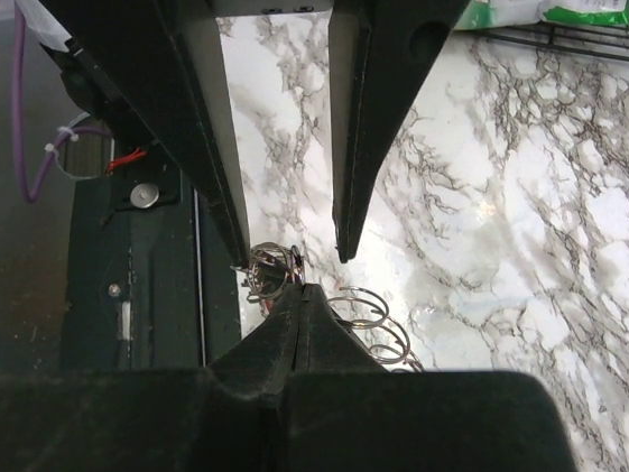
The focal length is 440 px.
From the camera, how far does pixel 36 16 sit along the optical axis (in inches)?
13.58

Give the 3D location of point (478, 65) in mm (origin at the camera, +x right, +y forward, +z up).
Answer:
(189, 502, 197)

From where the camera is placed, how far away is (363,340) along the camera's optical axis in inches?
14.78

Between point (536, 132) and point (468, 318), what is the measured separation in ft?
0.724

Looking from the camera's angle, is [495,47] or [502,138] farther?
[495,47]

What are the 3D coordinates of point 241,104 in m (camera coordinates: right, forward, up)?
(-0.084, 0.507, 0.151)

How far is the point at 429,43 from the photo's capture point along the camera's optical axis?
0.286ft

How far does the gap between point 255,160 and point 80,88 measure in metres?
0.172

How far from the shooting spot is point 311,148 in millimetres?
470

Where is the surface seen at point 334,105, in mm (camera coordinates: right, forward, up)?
(6, 127, 38)

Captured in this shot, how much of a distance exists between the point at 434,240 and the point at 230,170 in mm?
319

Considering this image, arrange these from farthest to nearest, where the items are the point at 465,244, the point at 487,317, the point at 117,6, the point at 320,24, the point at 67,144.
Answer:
1. the point at 320,24
2. the point at 67,144
3. the point at 465,244
4. the point at 487,317
5. the point at 117,6

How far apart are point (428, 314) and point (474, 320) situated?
1.54 inches

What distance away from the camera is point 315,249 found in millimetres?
417

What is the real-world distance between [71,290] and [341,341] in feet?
1.317

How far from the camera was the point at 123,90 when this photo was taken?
0.089 meters

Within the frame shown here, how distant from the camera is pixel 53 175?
481 millimetres

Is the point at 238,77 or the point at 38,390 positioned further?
the point at 238,77

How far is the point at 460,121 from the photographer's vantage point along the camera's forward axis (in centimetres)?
46.9

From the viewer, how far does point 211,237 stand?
1.431 feet

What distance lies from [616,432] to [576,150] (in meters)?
0.265

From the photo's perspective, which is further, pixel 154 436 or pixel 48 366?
pixel 48 366

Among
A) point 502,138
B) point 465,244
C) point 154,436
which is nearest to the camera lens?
point 154,436
